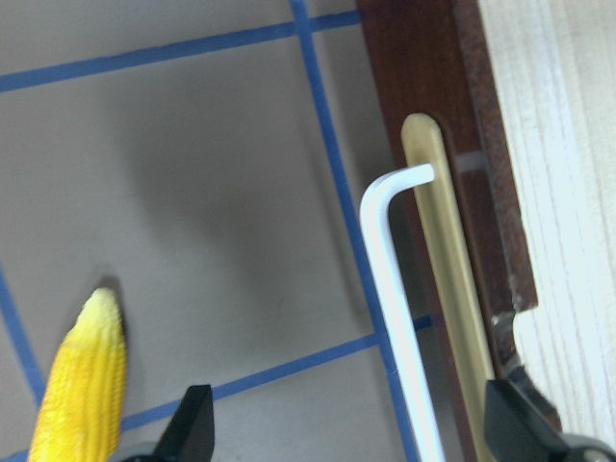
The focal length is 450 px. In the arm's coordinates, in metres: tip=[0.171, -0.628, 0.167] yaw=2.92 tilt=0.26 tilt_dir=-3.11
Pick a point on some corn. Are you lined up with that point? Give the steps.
Corn: pixel (78, 423)
Where the gripper would land: (271, 300)
Error right in the image ≈ -0.124 m
Error up in the image ≈ -0.058 m
Image right, in the arm's axes = (cos(yaw), sin(yaw)) = (cos(2.92), sin(2.92)) = (-0.976, 0.220)
Image up, in the arm's axes = (-sin(yaw), cos(yaw)) = (-0.220, -0.976)
Move = error right × image right + error up × image up = -0.124 × (-0.976, 0.220) + (-0.058) × (-0.220, -0.976) = (0.134, 0.029) m
Target = tip + move = (0.171, -0.628) + (0.134, 0.029) = (0.305, -0.599) m
Distance to move = √(0.134² + 0.029²) = 0.137 m
Lined up (within 0.02 m)? 0.137 ≥ 0.02, so no
